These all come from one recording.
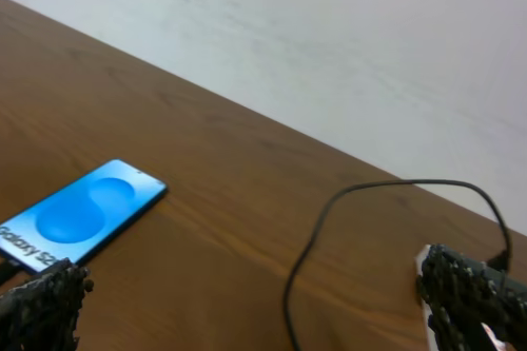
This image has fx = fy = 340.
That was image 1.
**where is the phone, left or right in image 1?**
left

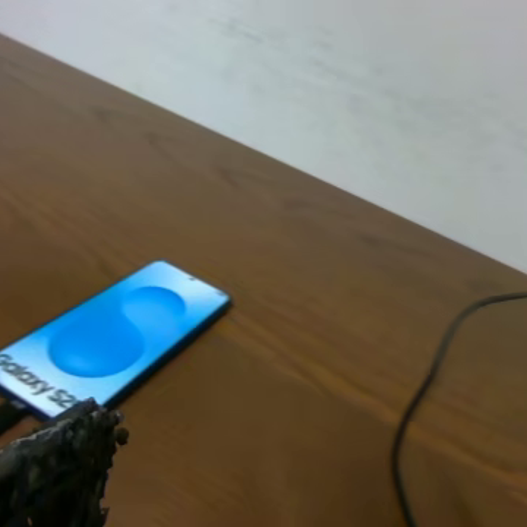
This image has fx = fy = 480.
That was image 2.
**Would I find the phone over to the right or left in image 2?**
left

